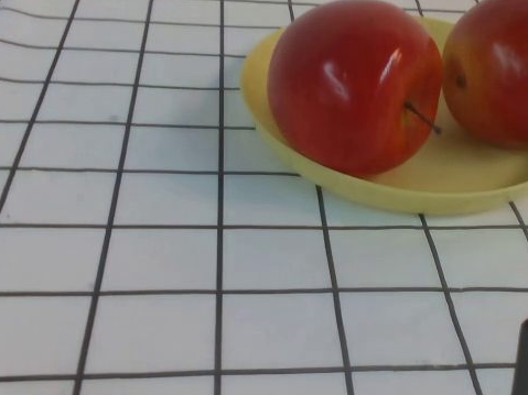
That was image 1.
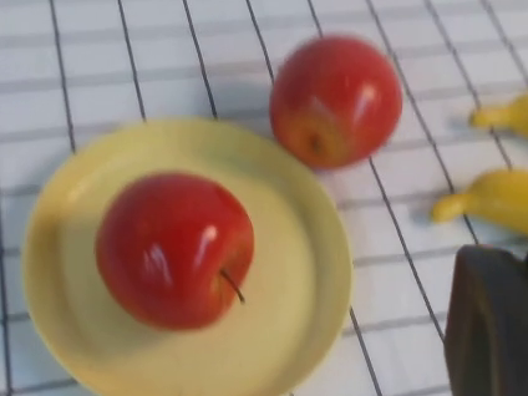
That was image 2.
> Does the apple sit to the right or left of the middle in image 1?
Right
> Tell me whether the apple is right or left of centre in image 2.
Left
